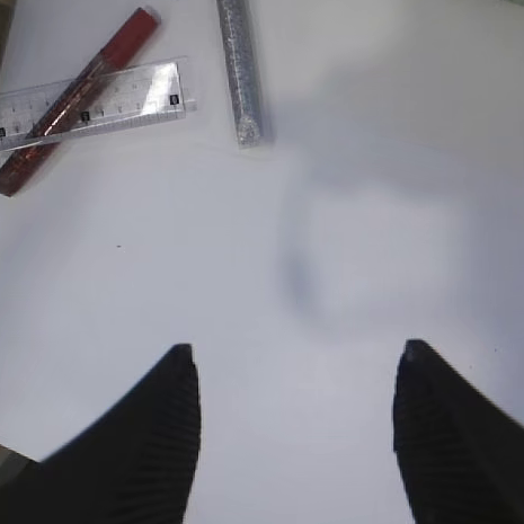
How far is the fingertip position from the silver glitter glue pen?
about 19.4 cm
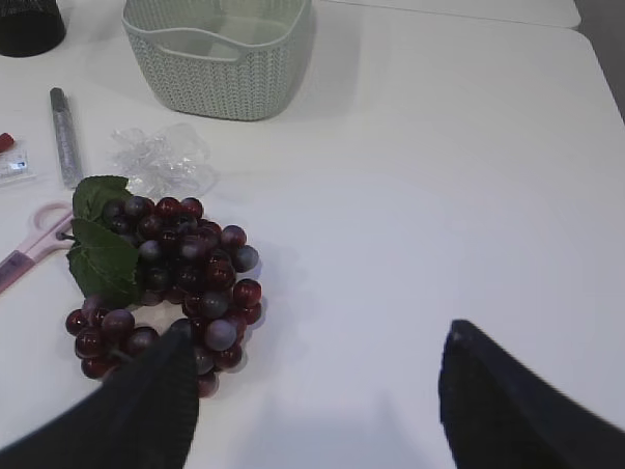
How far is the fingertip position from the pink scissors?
about 34.0 cm
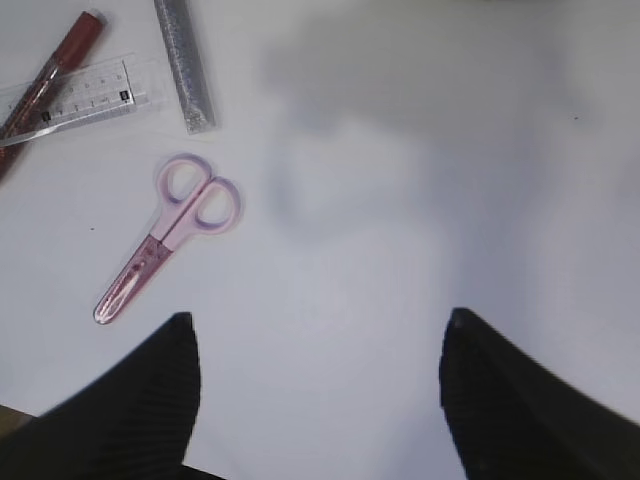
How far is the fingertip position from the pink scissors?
about 20.0 cm
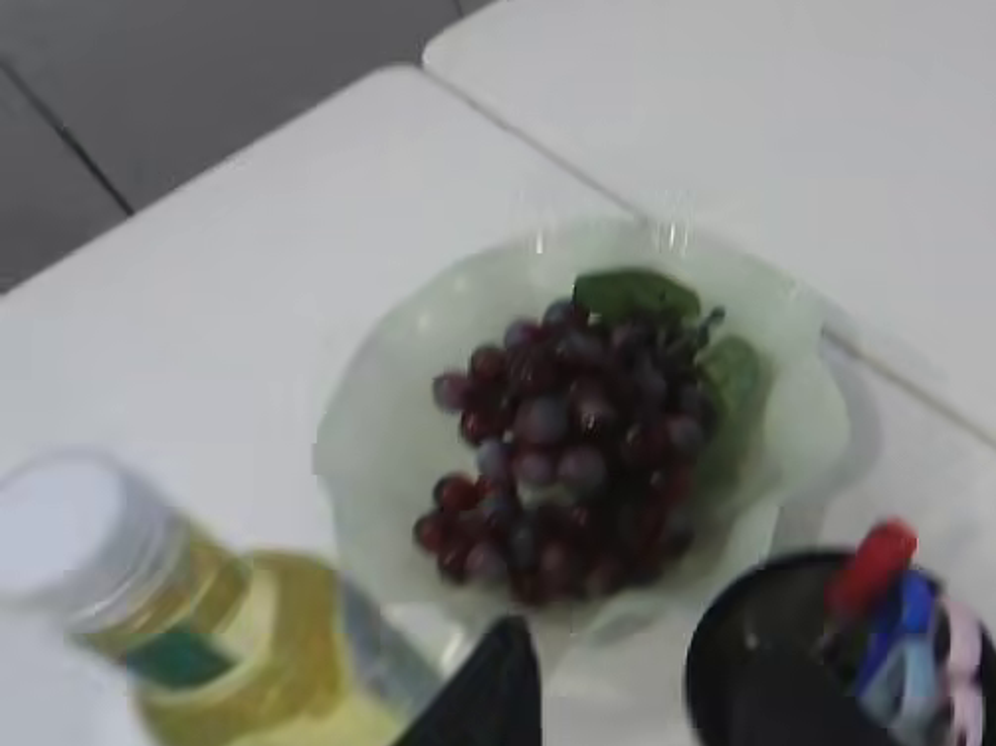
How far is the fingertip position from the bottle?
about 16.9 cm
